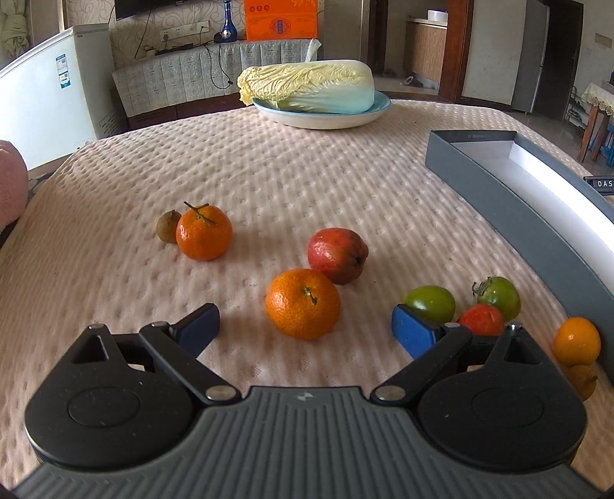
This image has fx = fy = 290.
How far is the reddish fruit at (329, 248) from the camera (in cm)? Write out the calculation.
True size ≈ 3.7 cm
Edges: (312, 236), (362, 270)
Size in pixels = √((362 − 312)² + (270 − 236)²) = 60 px
Depth = focal length × true size ÷ size in pixels = 290 × 3.7 ÷ 60 = 17.9 cm
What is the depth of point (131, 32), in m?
1.290
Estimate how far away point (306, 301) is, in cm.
13.6
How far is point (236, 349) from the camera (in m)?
0.145
